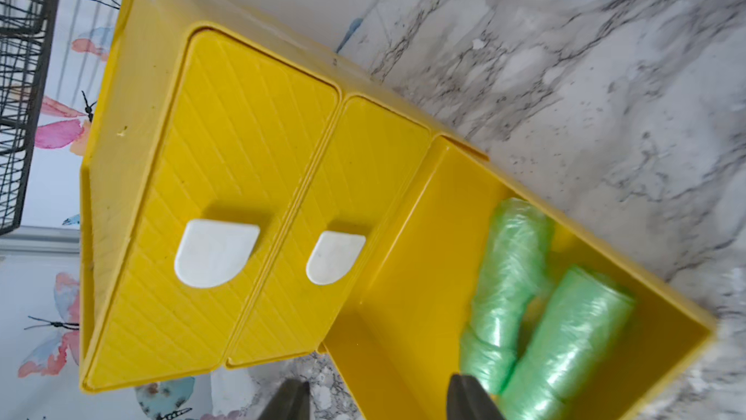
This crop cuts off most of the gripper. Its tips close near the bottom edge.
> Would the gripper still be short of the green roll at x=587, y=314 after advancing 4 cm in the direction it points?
yes
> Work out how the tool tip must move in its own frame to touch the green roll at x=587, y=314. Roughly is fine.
Move 0.11 m right, 0.05 m down and 0.08 m forward.
